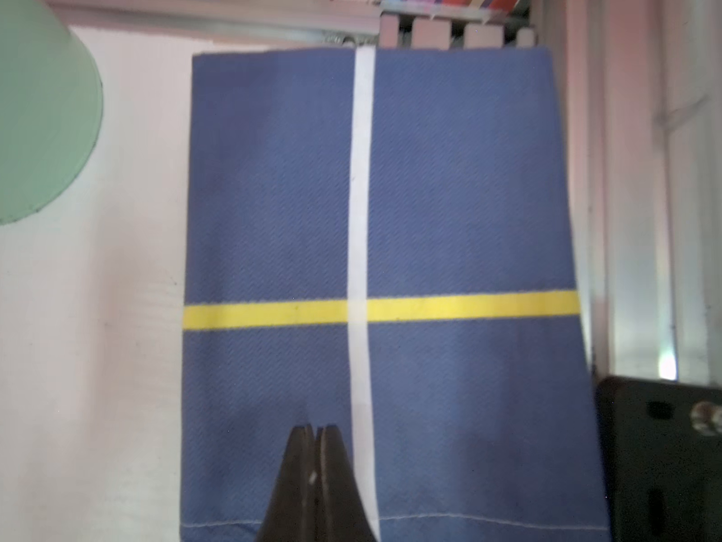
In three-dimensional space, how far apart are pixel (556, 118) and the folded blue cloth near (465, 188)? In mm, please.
My estimate is 56 mm.
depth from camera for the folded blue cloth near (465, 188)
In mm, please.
The camera is 142 mm from the folded blue cloth near (465, 188).
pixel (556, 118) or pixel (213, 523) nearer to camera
Pixel (213, 523), it seems.
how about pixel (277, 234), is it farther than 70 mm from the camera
yes
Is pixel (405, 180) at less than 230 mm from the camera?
yes
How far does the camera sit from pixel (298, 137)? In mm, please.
130 mm.
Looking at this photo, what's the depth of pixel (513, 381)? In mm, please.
Its depth is about 133 mm.
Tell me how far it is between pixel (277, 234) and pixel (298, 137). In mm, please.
That's roughly 41 mm.
